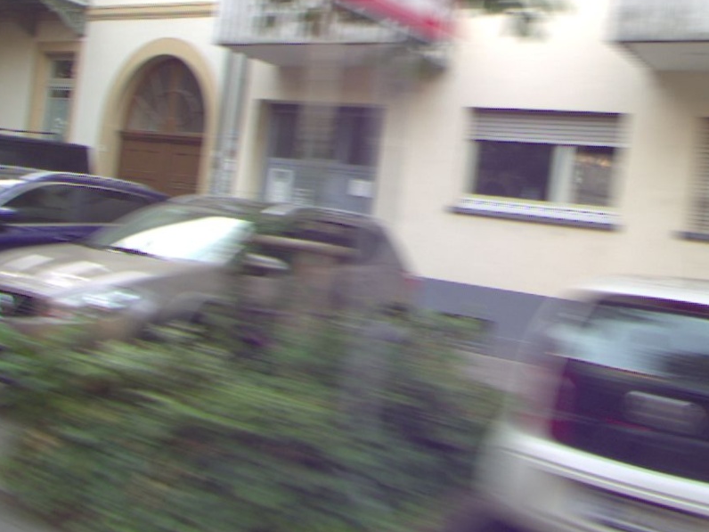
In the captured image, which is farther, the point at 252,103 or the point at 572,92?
the point at 252,103

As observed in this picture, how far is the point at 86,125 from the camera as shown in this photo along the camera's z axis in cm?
1557

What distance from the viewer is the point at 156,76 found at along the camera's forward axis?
53.1 ft

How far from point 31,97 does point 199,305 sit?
12511 millimetres

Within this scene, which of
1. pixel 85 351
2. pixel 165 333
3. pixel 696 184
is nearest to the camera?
pixel 165 333

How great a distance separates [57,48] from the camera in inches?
635

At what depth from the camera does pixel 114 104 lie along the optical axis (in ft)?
50.4

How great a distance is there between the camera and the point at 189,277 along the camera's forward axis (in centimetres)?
648

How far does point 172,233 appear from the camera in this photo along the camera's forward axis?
710cm

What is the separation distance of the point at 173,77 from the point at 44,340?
10264mm

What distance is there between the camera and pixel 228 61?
13.6 metres

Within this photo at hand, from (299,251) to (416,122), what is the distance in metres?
6.97

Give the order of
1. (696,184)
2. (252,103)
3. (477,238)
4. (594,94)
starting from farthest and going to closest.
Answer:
1. (252,103)
2. (477,238)
3. (594,94)
4. (696,184)

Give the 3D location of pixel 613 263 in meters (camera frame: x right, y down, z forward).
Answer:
(2.96, -0.03, 9.77)

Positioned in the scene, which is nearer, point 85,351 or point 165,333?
point 165,333

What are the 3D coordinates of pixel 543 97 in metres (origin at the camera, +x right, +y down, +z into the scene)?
(2.29, -1.95, 10.38)

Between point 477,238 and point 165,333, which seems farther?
point 477,238

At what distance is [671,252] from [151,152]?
8.98 m

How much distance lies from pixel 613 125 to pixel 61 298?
6550mm

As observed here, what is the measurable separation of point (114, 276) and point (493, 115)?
20.1 feet

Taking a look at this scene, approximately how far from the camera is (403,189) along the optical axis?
11.6 metres

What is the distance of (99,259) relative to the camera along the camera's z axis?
6619mm

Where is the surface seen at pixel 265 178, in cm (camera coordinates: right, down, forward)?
(-130, -126, 1341)
